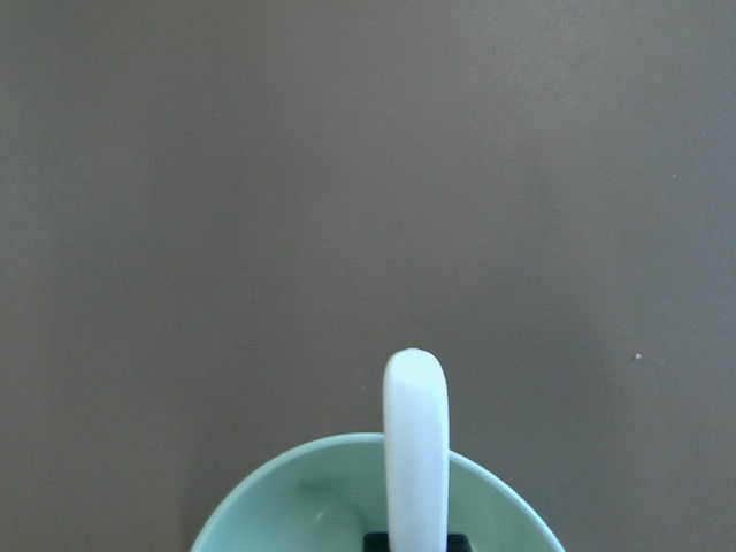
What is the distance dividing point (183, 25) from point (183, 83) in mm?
34

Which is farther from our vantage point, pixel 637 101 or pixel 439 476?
pixel 637 101

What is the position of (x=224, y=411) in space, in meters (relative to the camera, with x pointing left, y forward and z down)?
(0.065, 0.239, 0.061)

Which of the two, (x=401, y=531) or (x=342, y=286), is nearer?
(x=401, y=531)

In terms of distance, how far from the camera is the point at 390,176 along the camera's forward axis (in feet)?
0.807

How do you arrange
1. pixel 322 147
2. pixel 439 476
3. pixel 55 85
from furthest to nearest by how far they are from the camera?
pixel 55 85 > pixel 322 147 > pixel 439 476

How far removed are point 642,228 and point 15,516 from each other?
0.310 m

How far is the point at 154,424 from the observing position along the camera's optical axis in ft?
0.798

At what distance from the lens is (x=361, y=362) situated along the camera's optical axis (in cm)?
23.2

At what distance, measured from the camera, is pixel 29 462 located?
0.822ft

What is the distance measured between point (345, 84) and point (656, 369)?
18.7 cm

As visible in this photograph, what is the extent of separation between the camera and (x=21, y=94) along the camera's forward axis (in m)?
0.293

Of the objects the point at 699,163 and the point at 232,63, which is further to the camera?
the point at 232,63

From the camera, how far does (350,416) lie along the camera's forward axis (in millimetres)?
229

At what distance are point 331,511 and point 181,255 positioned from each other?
0.448 feet

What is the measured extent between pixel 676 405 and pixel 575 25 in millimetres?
172

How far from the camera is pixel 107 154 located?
275 millimetres

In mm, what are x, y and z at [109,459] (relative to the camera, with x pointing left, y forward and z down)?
(119, 244, 85)

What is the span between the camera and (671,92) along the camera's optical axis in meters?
0.231

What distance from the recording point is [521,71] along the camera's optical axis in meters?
0.245

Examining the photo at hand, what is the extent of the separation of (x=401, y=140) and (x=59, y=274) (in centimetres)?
18.3

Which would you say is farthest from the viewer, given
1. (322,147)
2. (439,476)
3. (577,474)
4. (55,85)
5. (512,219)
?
(55,85)

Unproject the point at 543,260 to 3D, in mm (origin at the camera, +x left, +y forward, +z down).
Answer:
(-74, 227, -6)
